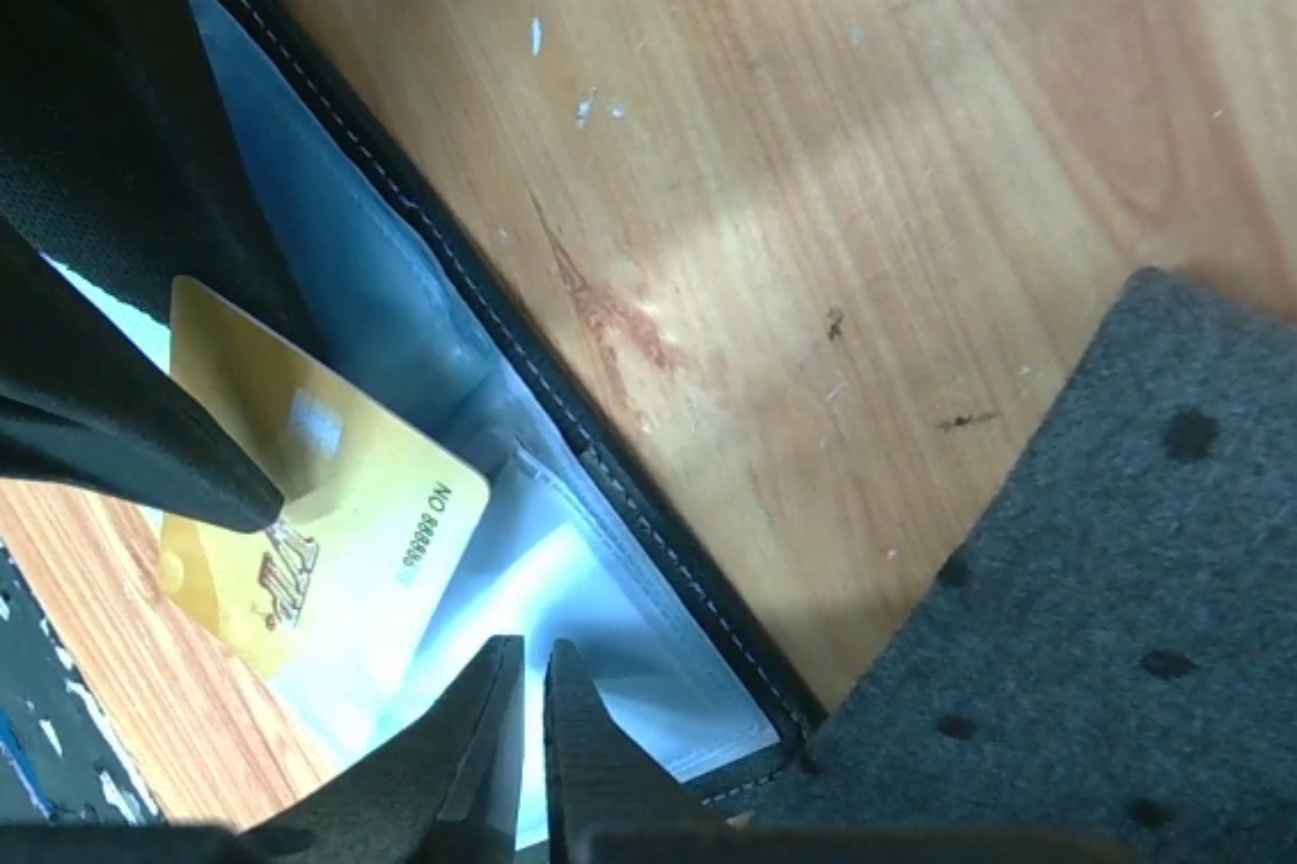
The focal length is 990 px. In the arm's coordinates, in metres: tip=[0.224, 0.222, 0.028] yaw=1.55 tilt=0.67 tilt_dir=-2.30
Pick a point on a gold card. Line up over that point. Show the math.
Gold card: at (317, 590)
Going straight down, the gripper lands at: (570, 622)
Offset right in the image: about -0.041 m
Offset up in the image: about 0.001 m
Image right, in the arm's axes = (cos(yaw), sin(yaw)) = (cos(1.55), sin(1.55)) = (0.021, 1.000)
Image up, in the arm's axes = (-sin(yaw), cos(yaw)) = (-1.000, 0.021)
Move = offset right * image right + offset up * image up = -0.041 * (0.021, 1.000) + 0.001 * (-1.000, 0.021) = (-0.002, -0.041) m
New position = tip + move = (0.224, 0.222) + (-0.002, -0.041) = (0.222, 0.181) m
Length of the move = sqrt((-0.002)^2 + (-0.041)^2) = 0.041 m
Already lined up (within 0.02 m)? 0.041 >= 0.02, so no
